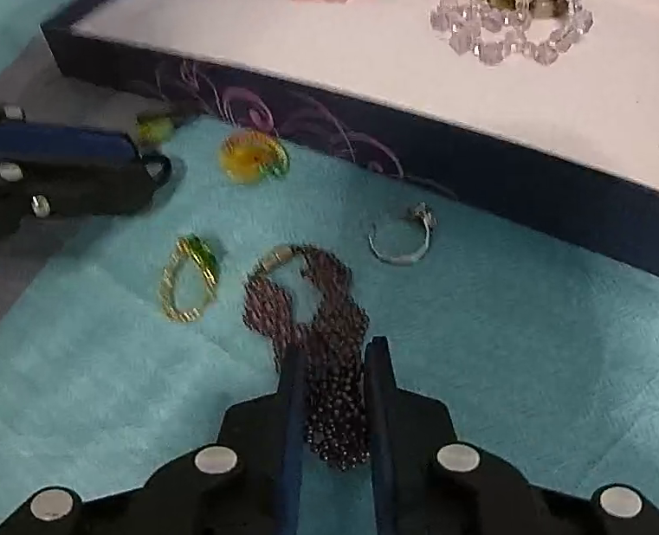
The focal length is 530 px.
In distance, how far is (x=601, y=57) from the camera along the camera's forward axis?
0.647ft

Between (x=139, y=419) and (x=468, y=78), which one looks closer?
(x=139, y=419)

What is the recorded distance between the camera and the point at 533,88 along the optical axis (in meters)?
0.189

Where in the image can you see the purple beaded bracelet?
(320,323)

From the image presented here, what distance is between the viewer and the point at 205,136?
19.7 cm

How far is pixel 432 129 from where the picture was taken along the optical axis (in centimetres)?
14.4

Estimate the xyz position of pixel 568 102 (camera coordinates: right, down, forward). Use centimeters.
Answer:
(9.3, -6.2, 18.3)

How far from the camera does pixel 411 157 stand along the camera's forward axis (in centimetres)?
15.8

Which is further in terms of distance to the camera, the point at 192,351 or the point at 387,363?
the point at 192,351

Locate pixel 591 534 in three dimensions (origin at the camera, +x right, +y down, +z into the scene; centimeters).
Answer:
(3.9, 4.1, 6.6)

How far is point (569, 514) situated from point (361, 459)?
0.058 meters

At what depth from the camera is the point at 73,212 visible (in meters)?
0.148

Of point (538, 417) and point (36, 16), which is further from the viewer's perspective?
point (36, 16)

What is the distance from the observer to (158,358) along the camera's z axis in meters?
0.144

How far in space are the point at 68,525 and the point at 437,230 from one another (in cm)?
12.7

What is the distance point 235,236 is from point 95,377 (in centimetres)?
6.2

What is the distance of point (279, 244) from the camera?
0.162m

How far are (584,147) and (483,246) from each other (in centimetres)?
6.0
